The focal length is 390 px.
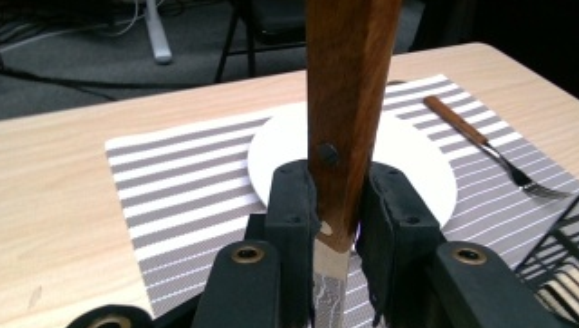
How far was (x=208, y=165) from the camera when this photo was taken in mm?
384

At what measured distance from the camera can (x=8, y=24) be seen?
6.079ft

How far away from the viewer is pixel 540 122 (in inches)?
19.61

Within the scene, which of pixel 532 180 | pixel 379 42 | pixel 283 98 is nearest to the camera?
pixel 379 42

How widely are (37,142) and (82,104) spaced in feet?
4.027

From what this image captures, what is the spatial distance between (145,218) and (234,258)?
28.6 centimetres

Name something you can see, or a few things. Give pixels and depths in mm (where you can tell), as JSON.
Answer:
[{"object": "blade", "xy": [328, 307]}, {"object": "handle", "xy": [355, 67], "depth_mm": 71}]

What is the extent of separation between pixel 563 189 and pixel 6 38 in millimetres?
2117

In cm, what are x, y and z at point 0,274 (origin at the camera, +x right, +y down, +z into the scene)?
(-20.7, 7.9, 28.5)

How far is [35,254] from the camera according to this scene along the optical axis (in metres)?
0.299

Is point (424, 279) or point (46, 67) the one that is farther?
point (46, 67)

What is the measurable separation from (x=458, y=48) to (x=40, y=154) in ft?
1.980

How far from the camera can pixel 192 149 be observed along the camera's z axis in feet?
1.312

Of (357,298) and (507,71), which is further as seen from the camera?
(507,71)

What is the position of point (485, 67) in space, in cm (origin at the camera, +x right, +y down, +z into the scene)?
(30.2, -14.7, 59.5)

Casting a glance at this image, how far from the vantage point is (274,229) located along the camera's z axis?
7.5 cm

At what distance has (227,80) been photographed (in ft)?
5.315

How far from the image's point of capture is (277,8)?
1188 mm
